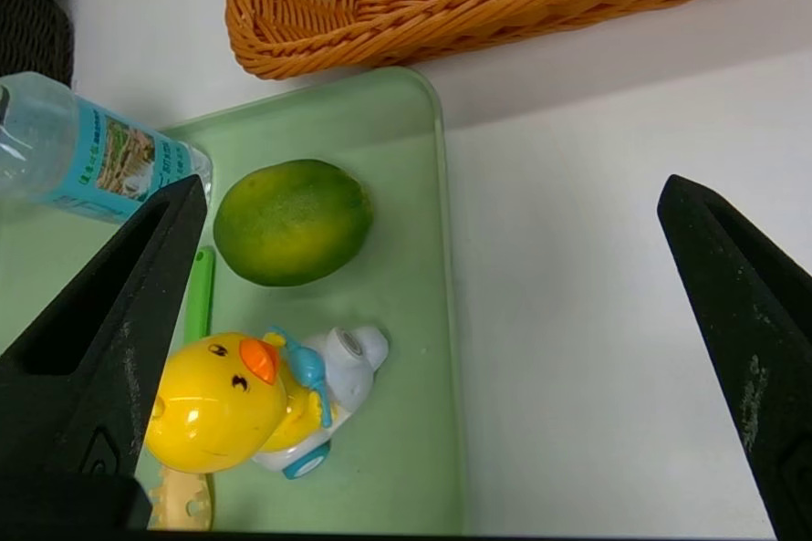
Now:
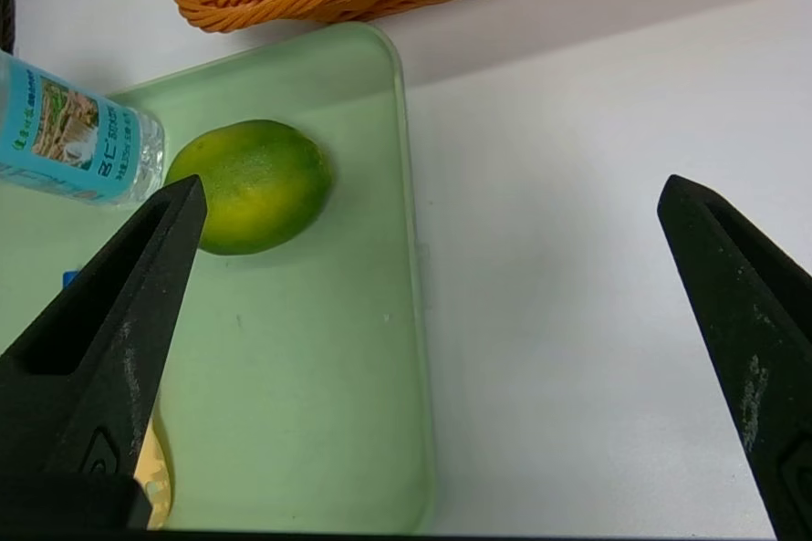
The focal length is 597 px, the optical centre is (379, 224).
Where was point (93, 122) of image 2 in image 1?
[150, 157]
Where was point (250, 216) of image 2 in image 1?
[296, 252]
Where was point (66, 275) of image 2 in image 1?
hidden
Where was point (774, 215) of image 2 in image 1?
[805, 265]
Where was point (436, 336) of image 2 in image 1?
[471, 371]
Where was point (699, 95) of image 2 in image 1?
[731, 145]
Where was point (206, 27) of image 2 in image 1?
[261, 75]
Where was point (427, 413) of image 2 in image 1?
[461, 446]
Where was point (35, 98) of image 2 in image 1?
[100, 136]
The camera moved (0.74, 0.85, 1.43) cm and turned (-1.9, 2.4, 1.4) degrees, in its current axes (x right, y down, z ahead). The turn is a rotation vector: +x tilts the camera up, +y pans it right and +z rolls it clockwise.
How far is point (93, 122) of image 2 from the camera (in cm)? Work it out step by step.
In image 1: (150, 157)
Lens distortion: small
Corrected for the turn = (150, 157) rotated by (1.9, -2.4, -1.4) degrees = (118, 142)
Parallax in x = 118 - 93 = 25 px
Pixels from centre = 118 - 379 = -261 px
Depth = (focal length * move right - pixels from centre * move ahead) / parallax = (597 * 0.74 - (-261) * 1.43) / 25 = (441.78 - (-373.23)) / 25 = 815.01 / 25 = 32.6 cm
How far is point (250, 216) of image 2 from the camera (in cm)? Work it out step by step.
In image 1: (296, 252)
Lens distortion: small
Corrected for the turn = (296, 252) rotated by (1.9, -2.4, -1.4) degrees = (271, 235)
Parallax in x = 271 - 250 = 21 px
Pixels from centre = 271 - 379 = -108 px
Depth = (focal length * move right - pixels from centre * move ahead) / parallax = (597 * 0.74 - (-108) * 1.43) / 21 = (441.78 - (-154.44)) / 21 = 596.22 / 21 = 28.4 cm
